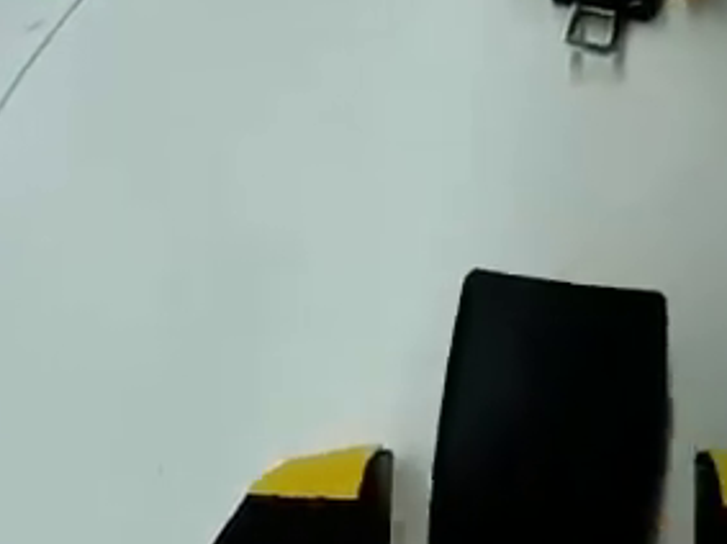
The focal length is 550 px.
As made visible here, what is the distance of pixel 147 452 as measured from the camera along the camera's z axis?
0.162 meters

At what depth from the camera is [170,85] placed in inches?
9.55

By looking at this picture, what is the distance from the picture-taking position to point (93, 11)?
0.309m

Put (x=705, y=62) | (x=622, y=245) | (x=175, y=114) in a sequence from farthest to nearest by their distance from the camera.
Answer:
(x=175, y=114)
(x=705, y=62)
(x=622, y=245)

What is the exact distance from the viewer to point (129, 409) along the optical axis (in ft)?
0.558

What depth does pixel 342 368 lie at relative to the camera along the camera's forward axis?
0.160m

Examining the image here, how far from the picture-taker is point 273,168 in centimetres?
20.1

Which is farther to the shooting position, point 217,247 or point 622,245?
point 217,247

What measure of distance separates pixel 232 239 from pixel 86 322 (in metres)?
0.070

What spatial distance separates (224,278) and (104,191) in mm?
84

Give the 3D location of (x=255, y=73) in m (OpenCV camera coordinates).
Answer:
(-0.052, -0.086, 0.231)

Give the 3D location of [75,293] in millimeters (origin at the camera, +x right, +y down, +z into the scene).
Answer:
(-118, 13, 198)

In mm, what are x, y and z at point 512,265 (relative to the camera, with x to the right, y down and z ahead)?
(45, -2, 161)

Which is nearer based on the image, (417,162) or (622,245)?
(622,245)

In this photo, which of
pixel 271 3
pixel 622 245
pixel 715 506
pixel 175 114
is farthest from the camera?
pixel 271 3

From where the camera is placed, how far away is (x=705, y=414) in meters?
0.125

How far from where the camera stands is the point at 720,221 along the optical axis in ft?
0.484

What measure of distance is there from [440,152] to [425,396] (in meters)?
0.086

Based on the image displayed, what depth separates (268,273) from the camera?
0.592ft

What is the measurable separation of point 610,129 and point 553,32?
0.196 ft

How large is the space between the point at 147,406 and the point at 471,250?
120 millimetres

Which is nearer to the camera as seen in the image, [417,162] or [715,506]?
[715,506]

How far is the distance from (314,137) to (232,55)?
0.078 metres
